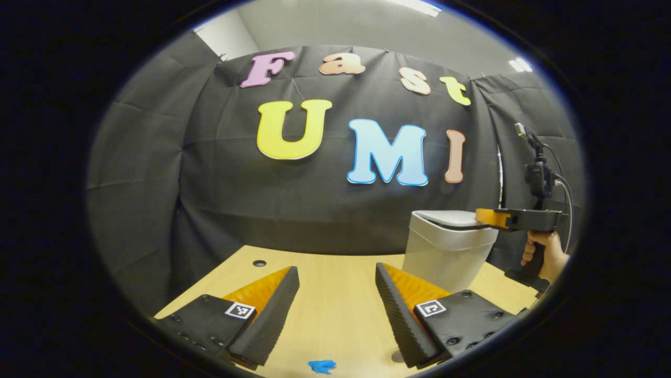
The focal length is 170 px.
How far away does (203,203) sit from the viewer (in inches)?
27.35

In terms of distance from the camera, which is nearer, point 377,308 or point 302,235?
point 377,308

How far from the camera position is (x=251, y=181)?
679 millimetres

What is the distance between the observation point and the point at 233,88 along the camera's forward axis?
2.001 feet

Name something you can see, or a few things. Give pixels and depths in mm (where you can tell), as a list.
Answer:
- cable [571,203]
- wooden table [335,310]: 374 mm
- white desktop garbage bin [445,246]

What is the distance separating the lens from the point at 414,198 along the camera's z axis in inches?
26.63

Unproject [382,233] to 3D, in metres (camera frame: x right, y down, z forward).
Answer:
(0.216, 0.200, 0.711)

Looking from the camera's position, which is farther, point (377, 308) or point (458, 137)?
point (458, 137)

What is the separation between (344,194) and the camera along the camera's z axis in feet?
2.25

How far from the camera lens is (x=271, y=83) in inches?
24.11

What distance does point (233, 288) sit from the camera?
393 mm

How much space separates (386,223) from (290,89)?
0.82 metres

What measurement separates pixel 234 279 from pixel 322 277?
0.33m

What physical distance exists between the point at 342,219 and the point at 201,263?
94.5 cm

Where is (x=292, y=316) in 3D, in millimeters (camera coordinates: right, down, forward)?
(-113, 374, 327)

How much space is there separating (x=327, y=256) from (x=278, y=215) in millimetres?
309

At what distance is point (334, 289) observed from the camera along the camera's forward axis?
0.48 meters
